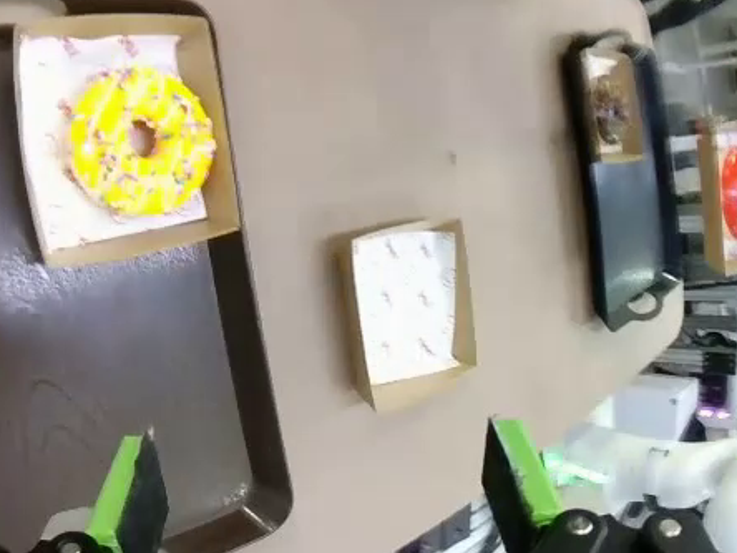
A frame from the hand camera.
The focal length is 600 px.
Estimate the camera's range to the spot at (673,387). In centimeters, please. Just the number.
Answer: 211.4
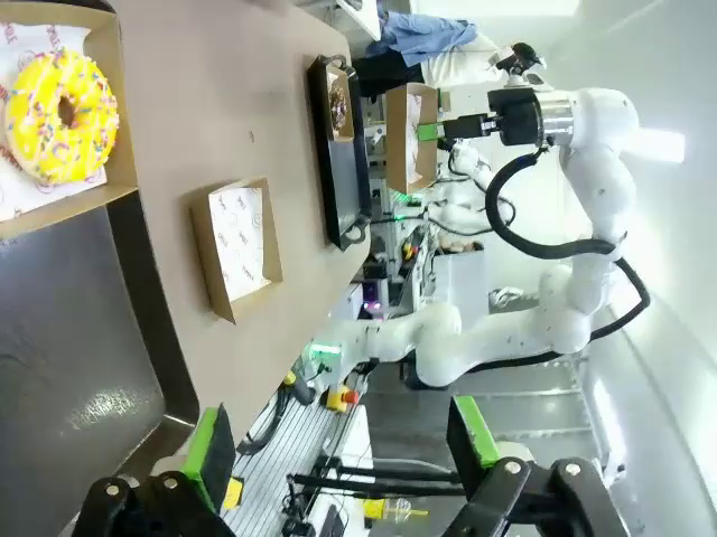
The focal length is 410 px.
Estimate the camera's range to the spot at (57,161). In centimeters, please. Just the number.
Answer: 19.8
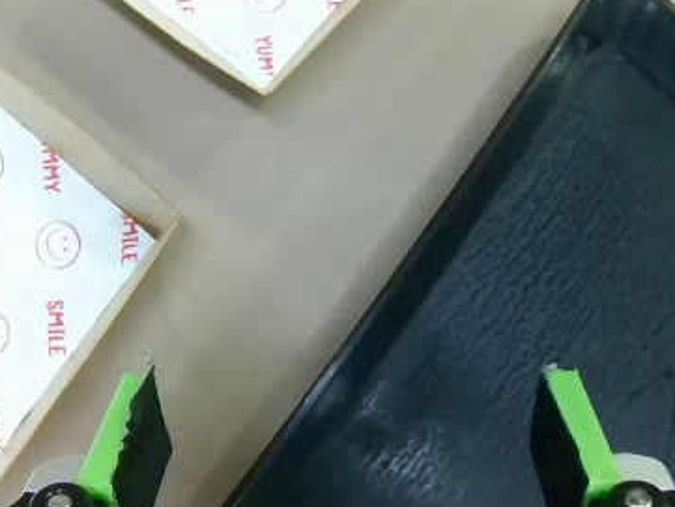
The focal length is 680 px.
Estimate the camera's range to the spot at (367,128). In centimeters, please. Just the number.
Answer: 25.8
